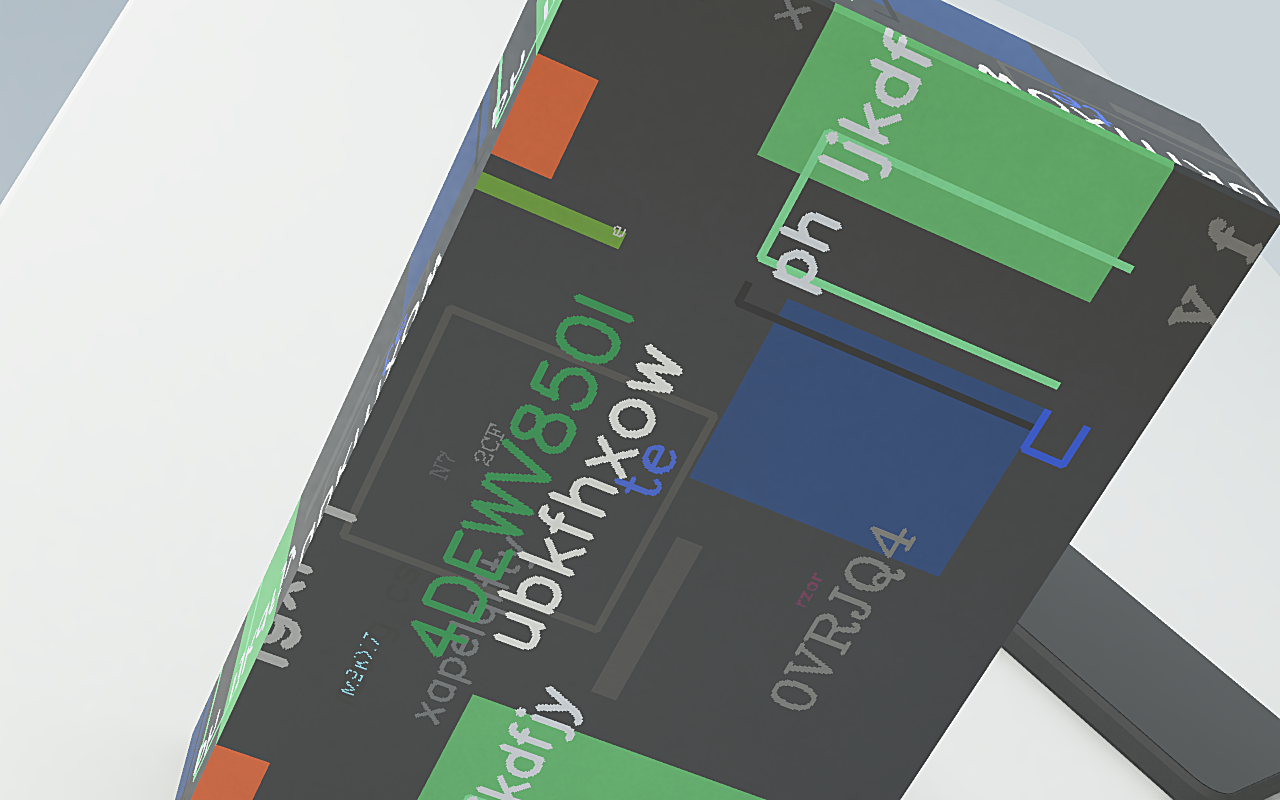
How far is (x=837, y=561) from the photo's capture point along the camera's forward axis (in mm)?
283

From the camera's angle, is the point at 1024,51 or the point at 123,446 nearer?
the point at 1024,51

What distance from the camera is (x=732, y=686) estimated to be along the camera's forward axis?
0.29m

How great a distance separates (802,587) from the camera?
0.28m

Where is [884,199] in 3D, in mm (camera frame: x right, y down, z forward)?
(32, -26, 258)

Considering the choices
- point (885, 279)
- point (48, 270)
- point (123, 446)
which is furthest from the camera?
point (48, 270)

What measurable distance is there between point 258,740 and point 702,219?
10.5 centimetres

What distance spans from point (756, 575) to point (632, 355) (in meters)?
0.04

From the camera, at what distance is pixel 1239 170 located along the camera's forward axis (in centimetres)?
27.5

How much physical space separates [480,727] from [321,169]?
316 millimetres

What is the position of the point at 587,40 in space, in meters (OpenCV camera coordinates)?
(-0.007, -0.045, 0.247)

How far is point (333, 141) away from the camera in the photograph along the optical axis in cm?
60.2

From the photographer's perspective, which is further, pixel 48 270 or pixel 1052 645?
pixel 1052 645

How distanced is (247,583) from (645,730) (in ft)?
0.39

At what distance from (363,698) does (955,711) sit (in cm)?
8.9

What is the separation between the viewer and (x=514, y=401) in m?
0.27

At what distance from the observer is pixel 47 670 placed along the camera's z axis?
1.101ft

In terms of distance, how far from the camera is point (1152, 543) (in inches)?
24.60

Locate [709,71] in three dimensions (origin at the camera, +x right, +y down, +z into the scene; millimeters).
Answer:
(9, -42, 249)

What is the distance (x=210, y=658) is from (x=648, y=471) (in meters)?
0.12

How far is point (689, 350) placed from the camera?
0.876ft

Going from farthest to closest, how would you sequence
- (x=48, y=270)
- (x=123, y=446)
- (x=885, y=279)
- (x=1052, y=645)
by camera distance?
1. (x=1052, y=645)
2. (x=48, y=270)
3. (x=123, y=446)
4. (x=885, y=279)
